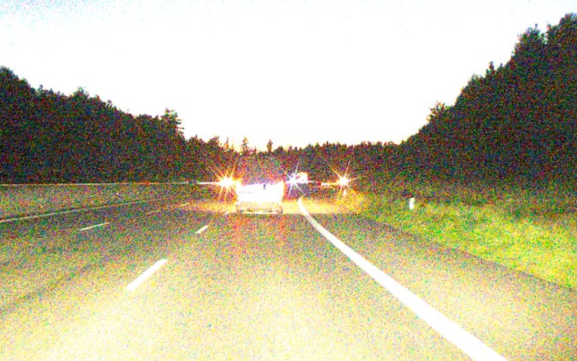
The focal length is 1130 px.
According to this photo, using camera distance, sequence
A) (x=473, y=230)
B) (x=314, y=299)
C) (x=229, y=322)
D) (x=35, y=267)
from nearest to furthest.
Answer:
1. (x=229, y=322)
2. (x=314, y=299)
3. (x=35, y=267)
4. (x=473, y=230)

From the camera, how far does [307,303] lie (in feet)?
47.4

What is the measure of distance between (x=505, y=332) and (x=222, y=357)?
3500 mm

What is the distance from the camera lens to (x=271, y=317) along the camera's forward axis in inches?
508

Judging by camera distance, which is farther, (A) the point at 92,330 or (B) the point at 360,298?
(B) the point at 360,298

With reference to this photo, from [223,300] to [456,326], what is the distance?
141 inches

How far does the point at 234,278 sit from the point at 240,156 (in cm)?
2877

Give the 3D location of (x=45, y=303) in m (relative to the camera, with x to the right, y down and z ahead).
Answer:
(-3.01, 1.45, 14.03)

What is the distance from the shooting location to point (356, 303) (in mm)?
14544

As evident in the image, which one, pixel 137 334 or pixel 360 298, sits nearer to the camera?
pixel 137 334

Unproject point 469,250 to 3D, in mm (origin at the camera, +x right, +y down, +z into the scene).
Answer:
(4241, 1561, 26526)

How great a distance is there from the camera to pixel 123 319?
488 inches

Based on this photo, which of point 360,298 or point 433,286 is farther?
point 433,286

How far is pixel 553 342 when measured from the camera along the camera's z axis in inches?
447

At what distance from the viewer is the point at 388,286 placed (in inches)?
670

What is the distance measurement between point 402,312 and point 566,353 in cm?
329

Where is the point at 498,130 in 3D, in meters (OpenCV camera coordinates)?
(12.43, -2.83, 67.42)

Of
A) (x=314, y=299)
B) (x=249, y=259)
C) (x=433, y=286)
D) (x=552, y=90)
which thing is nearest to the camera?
(x=314, y=299)

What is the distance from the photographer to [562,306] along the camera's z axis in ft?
47.8

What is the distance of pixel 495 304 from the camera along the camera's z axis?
48.3ft

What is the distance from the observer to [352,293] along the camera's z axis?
15.9 metres

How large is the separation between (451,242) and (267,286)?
13.2 metres

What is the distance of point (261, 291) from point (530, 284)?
4577 mm
